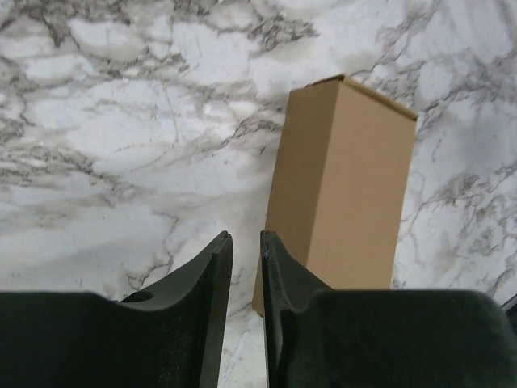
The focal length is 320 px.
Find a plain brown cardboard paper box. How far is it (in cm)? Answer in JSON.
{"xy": [343, 159], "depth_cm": 22.2}
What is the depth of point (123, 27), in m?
0.19
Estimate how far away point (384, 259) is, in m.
0.25
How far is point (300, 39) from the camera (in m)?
0.26
